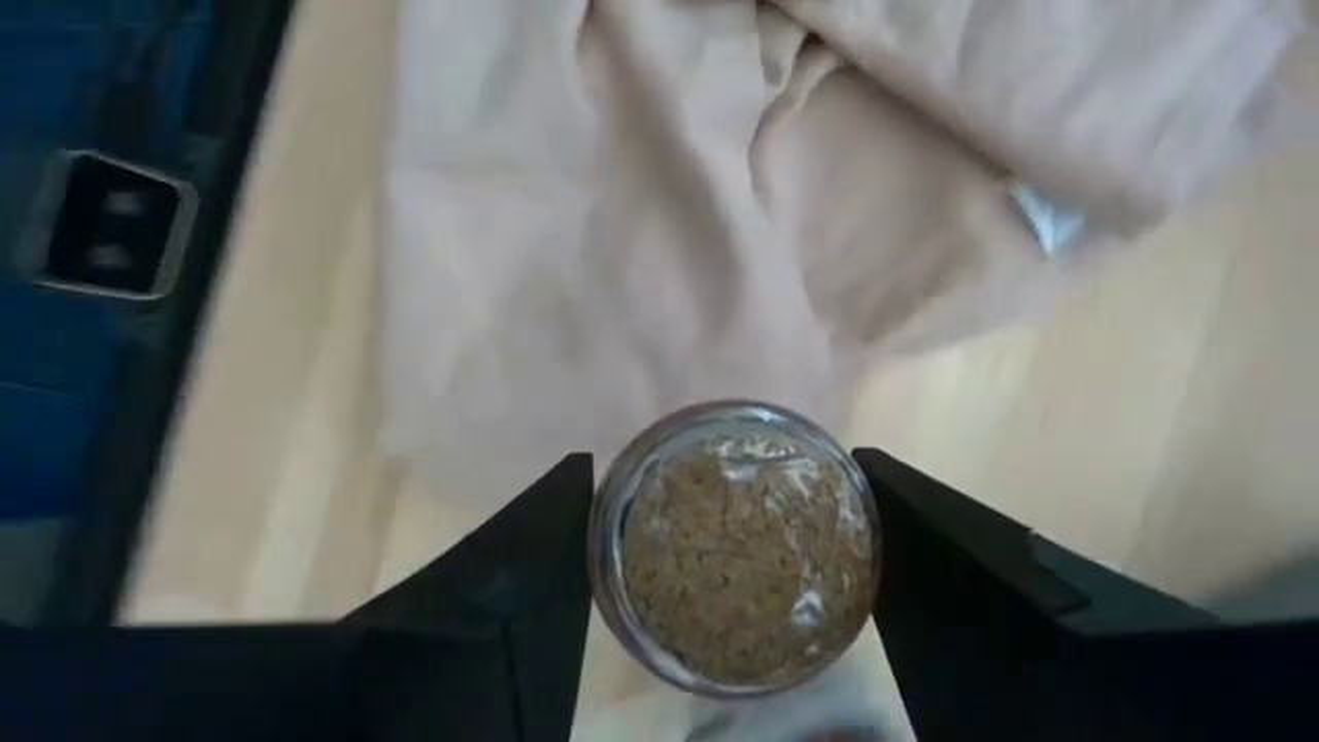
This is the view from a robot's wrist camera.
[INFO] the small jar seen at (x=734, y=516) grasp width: 3.7 centimeters
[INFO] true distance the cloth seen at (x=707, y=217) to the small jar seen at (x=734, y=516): 13.1 centimeters
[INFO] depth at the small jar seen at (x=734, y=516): 8.2 centimeters
